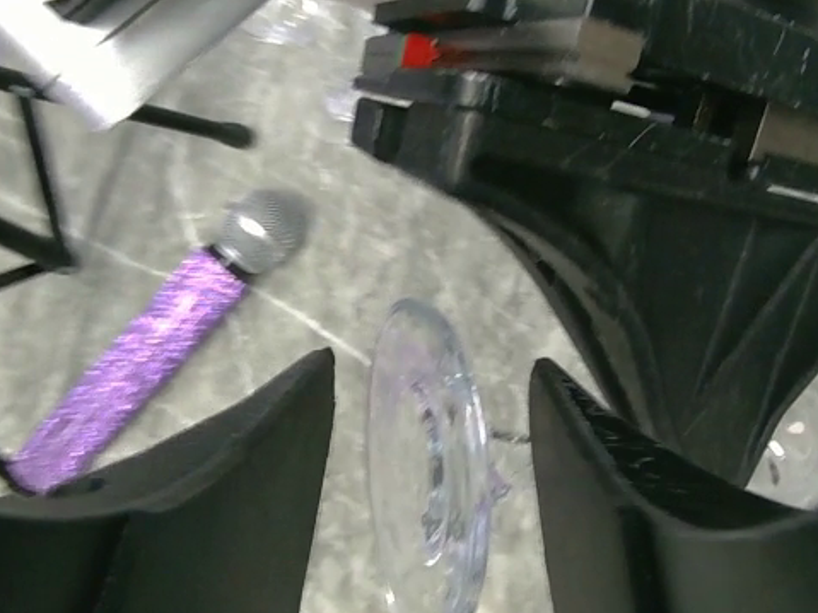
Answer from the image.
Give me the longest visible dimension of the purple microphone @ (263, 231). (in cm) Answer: 25 centimetres
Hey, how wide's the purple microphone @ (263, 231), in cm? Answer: 4 centimetres
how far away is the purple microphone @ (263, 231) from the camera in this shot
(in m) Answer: 0.43 metres
